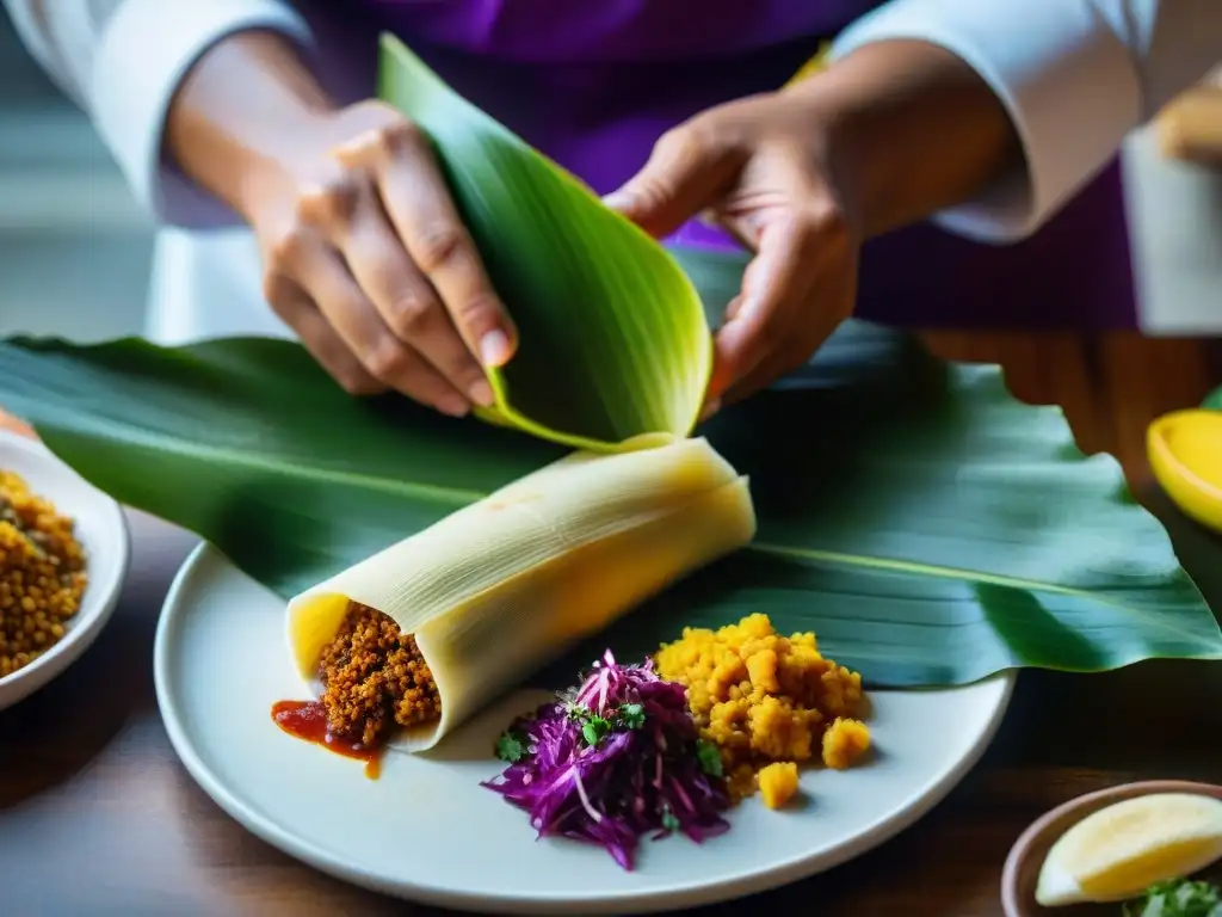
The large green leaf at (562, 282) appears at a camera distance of 0.640 metres.
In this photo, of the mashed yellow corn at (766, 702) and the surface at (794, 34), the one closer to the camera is the mashed yellow corn at (766, 702).
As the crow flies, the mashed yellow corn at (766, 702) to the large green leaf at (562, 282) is 0.170 metres.
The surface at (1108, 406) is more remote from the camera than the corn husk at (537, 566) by 0.118 metres.
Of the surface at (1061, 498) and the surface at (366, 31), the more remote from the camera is the surface at (366, 31).
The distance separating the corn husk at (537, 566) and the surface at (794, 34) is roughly 0.261 metres.
